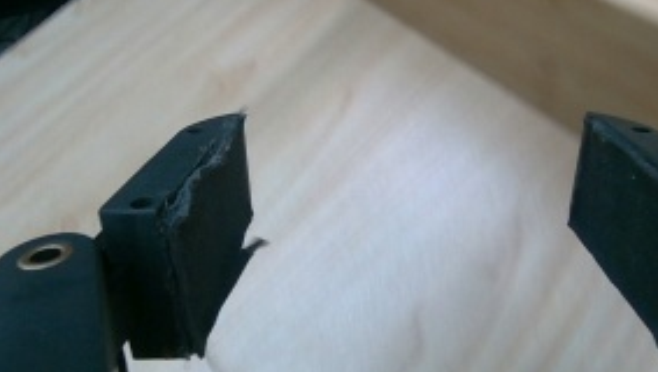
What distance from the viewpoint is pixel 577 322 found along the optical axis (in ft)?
0.517

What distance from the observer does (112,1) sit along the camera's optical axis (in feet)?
1.174

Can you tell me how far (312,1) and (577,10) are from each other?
0.175 meters

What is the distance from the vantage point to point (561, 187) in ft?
0.589

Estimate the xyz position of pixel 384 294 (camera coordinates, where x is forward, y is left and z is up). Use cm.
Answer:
(18.6, -2.1, -4.0)

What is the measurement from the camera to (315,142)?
9.16 inches

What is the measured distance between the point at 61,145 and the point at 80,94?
38 millimetres

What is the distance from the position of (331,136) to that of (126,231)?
161mm

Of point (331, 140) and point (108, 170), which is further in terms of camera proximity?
point (108, 170)

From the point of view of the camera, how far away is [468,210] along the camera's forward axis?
0.189m

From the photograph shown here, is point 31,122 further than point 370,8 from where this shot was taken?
Yes

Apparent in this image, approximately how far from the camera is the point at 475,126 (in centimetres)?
20.5

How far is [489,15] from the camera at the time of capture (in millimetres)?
176

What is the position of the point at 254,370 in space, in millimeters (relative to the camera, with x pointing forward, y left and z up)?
(191, 27, -67)

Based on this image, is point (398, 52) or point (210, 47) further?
point (210, 47)

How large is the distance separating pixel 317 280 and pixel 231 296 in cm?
3.7

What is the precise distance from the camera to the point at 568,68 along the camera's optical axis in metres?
0.159

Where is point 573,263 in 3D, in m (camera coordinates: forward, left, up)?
(0.166, -0.083, -0.027)

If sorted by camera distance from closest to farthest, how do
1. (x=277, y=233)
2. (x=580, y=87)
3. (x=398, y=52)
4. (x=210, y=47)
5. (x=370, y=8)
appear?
(x=580, y=87) → (x=277, y=233) → (x=398, y=52) → (x=370, y=8) → (x=210, y=47)

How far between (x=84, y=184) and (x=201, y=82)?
0.080m

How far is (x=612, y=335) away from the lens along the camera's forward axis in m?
0.152

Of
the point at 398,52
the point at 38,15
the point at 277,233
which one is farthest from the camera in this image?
the point at 38,15

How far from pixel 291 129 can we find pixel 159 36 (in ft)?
0.433
